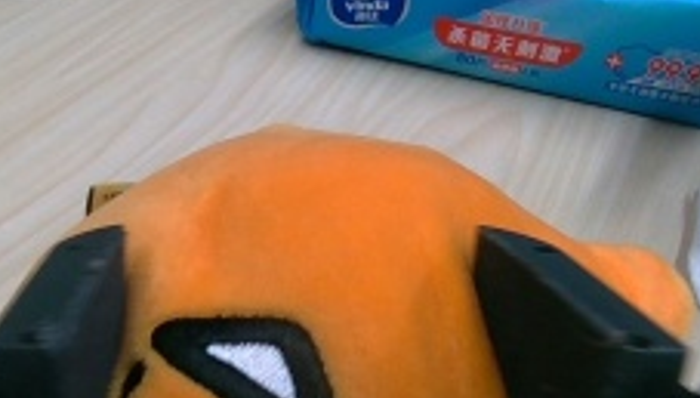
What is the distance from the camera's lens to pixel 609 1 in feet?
0.936

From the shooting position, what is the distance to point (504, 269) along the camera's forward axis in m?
0.095

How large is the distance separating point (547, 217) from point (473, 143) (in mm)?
47

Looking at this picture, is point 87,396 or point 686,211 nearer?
point 87,396

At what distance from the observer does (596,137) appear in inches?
11.88

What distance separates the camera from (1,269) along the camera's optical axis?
0.707 ft

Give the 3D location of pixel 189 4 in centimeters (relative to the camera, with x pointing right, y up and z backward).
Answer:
(-8.8, 10.5, -35.9)

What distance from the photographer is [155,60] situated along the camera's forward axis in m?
0.318

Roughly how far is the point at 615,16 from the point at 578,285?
230mm

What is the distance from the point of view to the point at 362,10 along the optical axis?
0.312 meters

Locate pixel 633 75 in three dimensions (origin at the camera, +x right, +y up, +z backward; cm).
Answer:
(11.5, 5.0, -30.1)

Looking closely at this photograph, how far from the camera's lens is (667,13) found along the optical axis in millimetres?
284

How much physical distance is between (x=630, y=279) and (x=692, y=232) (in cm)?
17.7

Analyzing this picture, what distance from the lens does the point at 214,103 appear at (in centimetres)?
29.6

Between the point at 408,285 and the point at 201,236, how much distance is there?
0.096 feet

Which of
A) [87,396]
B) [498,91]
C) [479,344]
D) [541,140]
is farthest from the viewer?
[498,91]

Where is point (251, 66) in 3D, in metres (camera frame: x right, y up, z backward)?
(-0.048, 0.063, -0.320)

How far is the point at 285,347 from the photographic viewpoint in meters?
0.084

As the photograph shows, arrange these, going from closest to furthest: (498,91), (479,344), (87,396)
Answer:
(87,396), (479,344), (498,91)

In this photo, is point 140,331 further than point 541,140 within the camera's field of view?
No

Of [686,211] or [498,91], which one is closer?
[686,211]

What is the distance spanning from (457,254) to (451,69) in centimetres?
23.2

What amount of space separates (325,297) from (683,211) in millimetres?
223
